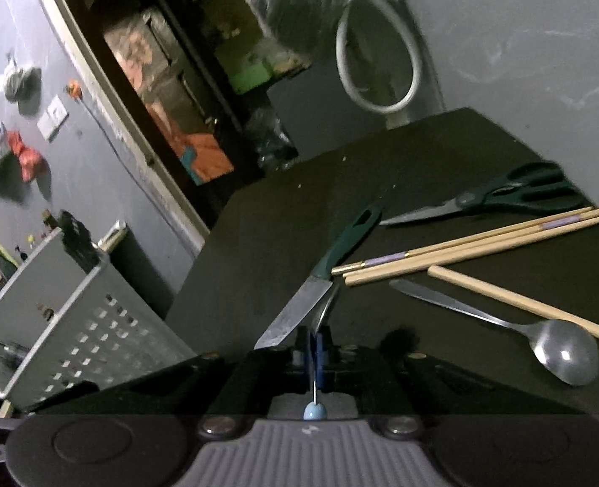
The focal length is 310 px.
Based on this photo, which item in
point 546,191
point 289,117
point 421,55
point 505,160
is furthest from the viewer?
point 289,117

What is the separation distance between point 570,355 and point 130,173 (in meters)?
1.087

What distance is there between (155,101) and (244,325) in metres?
1.755

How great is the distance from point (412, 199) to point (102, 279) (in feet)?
0.947

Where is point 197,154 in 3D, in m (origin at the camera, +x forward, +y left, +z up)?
(1.727, 0.604, 0.525)

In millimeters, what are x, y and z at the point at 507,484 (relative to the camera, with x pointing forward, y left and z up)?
(30, -34, -39)

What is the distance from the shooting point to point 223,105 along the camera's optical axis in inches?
67.10

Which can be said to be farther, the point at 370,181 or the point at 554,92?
the point at 370,181

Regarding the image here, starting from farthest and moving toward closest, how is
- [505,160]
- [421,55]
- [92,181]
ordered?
1. [92,181]
2. [421,55]
3. [505,160]

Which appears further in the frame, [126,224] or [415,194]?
[126,224]

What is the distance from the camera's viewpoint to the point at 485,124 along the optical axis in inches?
14.41

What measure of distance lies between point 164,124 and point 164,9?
0.710m

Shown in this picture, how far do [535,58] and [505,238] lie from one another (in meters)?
0.175

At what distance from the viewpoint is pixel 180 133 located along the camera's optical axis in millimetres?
1658

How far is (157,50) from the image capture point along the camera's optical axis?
1331 millimetres

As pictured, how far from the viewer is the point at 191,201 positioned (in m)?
1.030

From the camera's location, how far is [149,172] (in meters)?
0.902

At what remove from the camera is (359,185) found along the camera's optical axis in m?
0.390

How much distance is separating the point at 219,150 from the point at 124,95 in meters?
0.846

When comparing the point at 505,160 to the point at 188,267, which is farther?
the point at 188,267

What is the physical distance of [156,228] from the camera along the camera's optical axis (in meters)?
1.011

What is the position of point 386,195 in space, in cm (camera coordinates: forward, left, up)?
(34.2, -9.8, 5.5)

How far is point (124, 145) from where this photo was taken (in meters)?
0.841
